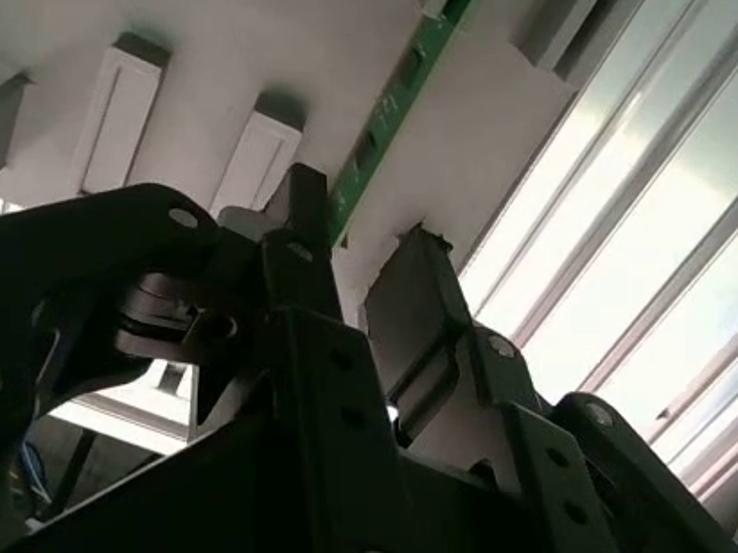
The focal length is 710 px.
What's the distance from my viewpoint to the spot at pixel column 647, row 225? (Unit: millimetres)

around 263 millimetres

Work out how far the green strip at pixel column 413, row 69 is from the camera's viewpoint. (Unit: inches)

around 8.3 inches

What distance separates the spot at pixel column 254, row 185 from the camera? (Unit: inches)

around 9.2 inches

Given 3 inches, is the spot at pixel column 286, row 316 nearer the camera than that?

no

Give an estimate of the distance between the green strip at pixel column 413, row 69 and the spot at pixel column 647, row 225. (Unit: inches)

around 4.3 inches

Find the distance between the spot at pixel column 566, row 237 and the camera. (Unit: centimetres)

around 26.6 centimetres

